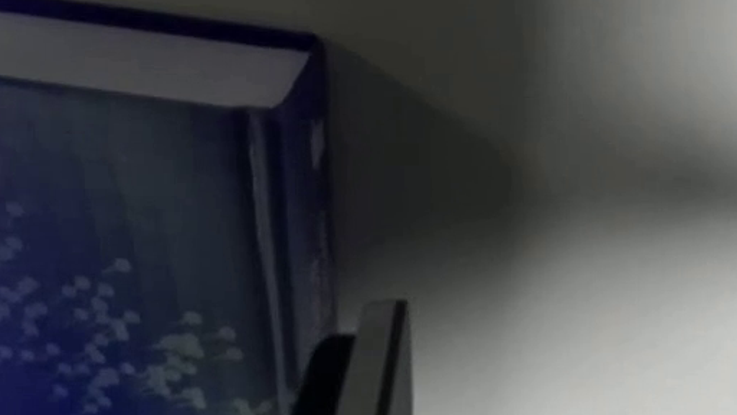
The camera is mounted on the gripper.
The surface at (685, 359) — depth? A rough figure will do. Tell me briefly. Answer: Roughly 23cm.
what depth is the surface at (386, 35) at
A rough figure will do. Tell me briefly. Answer: It's roughly 20cm from the lens.
depth of the surface at (477, 16)
A rough figure will do. Tell me briefly. Answer: Roughly 19cm from the viewpoint.
